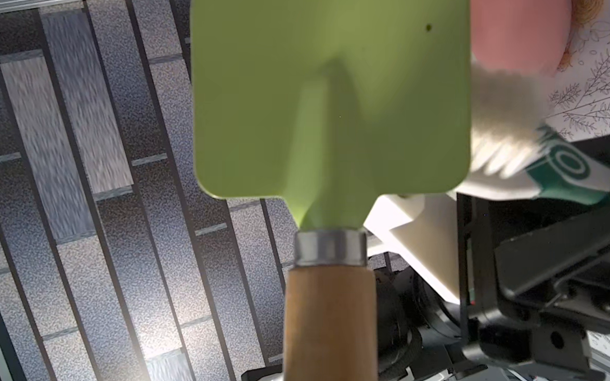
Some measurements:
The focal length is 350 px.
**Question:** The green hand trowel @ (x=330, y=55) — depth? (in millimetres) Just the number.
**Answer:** 84

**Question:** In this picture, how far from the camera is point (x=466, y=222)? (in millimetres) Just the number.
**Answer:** 166

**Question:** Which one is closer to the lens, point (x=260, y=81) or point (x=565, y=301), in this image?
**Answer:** point (x=260, y=81)

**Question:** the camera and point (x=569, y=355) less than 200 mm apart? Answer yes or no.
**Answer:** Yes

